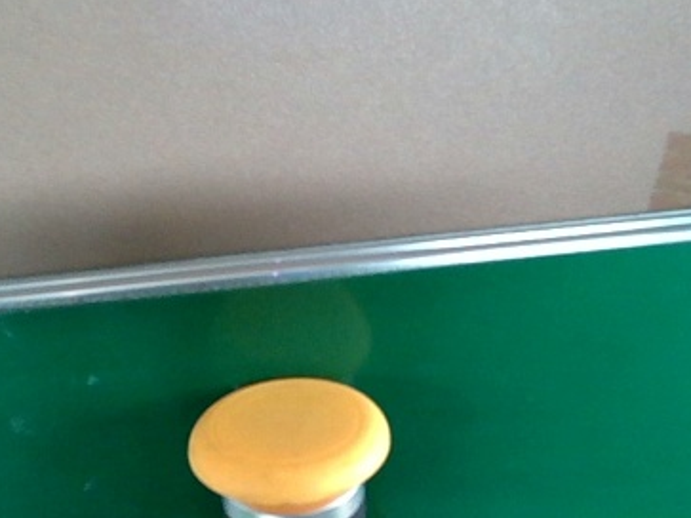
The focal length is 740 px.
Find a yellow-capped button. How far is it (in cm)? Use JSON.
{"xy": [280, 448], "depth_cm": 14.6}
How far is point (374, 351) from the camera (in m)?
0.160
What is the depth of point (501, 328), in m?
0.160
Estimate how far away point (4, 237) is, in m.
0.215
